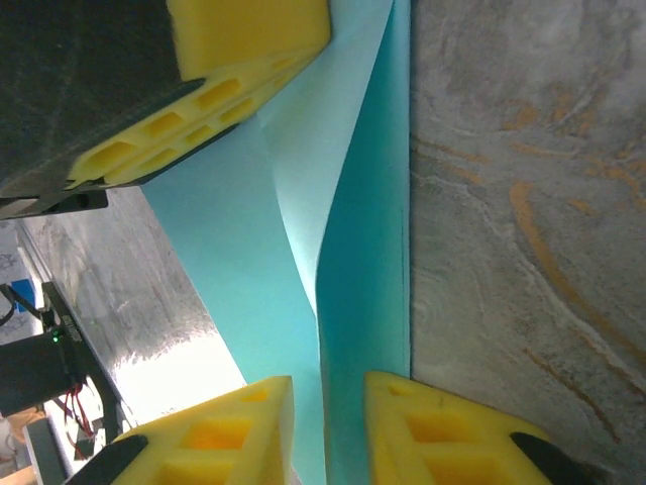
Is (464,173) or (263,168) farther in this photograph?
(263,168)

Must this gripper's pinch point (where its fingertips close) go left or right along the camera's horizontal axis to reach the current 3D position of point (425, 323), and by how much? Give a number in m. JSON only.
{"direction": "right", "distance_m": 0.021}

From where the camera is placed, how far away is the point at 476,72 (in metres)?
0.07

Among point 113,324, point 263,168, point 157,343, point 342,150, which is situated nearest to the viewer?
point 342,150

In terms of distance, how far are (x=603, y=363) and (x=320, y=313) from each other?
0.213 ft

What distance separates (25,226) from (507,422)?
60.9cm

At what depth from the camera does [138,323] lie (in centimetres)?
23.1

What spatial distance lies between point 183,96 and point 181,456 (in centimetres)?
5.9

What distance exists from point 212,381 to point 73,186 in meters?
0.12

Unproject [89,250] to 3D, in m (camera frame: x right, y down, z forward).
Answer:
(-0.171, 0.005, 0.285)

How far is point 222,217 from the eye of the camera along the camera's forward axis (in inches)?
5.32

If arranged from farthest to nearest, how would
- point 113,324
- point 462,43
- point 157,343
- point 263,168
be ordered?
point 113,324 > point 157,343 > point 263,168 > point 462,43

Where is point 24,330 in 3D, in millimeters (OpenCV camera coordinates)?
(-428, 126, 557)

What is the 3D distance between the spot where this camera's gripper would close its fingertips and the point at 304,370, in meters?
0.03

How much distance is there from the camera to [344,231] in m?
0.10

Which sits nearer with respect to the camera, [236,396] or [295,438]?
[236,396]

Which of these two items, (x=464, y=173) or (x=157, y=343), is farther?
(x=157, y=343)

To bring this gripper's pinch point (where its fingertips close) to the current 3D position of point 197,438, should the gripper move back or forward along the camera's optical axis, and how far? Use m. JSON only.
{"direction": "back", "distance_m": 0.023}

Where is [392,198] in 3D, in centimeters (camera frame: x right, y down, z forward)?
(1.4, -0.9, 8.4)

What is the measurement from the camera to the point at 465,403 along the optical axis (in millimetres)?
73

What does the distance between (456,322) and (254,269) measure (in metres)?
0.07

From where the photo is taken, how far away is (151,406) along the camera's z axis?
24.4 centimetres

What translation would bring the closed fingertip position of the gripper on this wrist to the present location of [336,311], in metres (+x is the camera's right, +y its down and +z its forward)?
(0.002, -0.017, 0.010)

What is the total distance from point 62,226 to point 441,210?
0.36 meters

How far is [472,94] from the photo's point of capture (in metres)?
0.07

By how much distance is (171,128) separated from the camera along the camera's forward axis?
8.1 cm

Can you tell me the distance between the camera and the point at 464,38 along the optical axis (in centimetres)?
6.8
